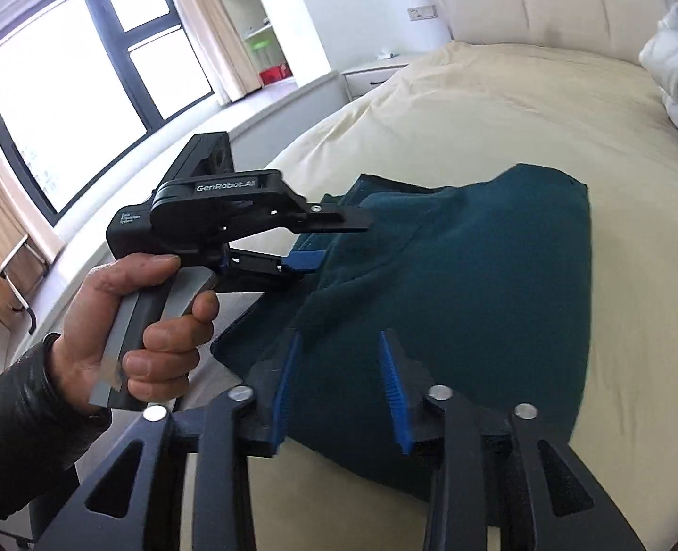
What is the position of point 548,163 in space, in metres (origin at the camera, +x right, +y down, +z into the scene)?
(0.261, -0.137, 0.278)

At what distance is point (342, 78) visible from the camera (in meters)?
1.361

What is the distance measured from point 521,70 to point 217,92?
1904 millimetres

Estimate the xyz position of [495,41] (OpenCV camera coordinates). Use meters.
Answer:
(0.714, -1.060, 0.869)

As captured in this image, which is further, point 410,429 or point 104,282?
point 104,282

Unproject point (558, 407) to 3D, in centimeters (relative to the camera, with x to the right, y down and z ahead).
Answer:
(12.9, 7.9, 12.4)

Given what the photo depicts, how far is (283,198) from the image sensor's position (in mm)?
166

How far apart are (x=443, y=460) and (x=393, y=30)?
1904 millimetres

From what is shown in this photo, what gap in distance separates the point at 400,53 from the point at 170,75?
1.642 metres

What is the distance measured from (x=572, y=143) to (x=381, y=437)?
458 millimetres

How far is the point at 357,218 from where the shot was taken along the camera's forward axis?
20.7 cm

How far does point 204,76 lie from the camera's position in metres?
1.706

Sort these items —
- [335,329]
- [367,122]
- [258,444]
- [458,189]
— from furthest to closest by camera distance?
1. [367,122]
2. [458,189]
3. [335,329]
4. [258,444]

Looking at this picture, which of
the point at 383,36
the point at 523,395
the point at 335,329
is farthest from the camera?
the point at 383,36

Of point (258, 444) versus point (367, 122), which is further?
point (367, 122)

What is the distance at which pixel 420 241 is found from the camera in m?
0.234

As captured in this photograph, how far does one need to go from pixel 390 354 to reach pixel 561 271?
0.165 metres

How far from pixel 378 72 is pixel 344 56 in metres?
0.378

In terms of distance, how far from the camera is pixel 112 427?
0.201m

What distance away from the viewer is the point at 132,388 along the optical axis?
140 millimetres

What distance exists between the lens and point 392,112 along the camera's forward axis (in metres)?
0.496

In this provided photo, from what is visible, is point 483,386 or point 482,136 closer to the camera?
point 483,386

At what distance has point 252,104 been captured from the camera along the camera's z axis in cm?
135.4
